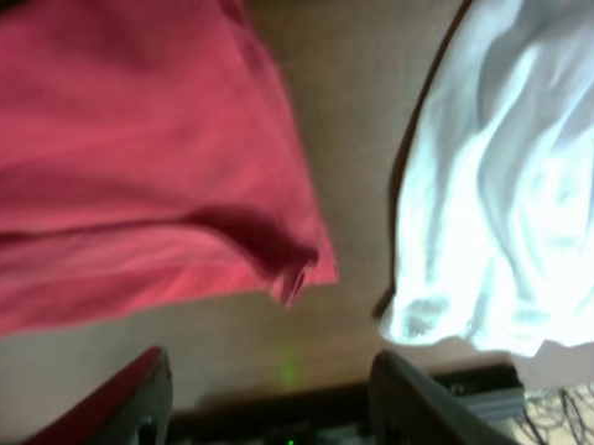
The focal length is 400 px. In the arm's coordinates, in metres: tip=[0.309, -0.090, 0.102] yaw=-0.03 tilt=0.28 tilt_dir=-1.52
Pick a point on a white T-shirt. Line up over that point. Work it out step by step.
White T-shirt: pixel (532, 186)
Spot straight below the gripper: (266, 140)
Error right in the image: about 0.121 m
Error up in the image: about -0.017 m
Image right, in the arm's axes = (cos(yaw), sin(yaw)) = (cos(-0.03), sin(-0.03)) = (1.000, -0.030)
Image up, in the arm's axes = (-sin(yaw), cos(yaw)) = (0.030, 1.000)
Move = error right * image right + error up * image up = 0.121 * (1.000, -0.030) + (-0.017) * (0.030, 1.000) = (0.120, -0.021) m
Target = tip + move = (0.309, -0.090) + (0.120, -0.021) = (0.429, -0.111) m
Length of the move = sqrt(0.120^2 + (-0.021)^2) = 0.122 m
Lined up already (within 0.02 m)? 0.122 >= 0.02, so no
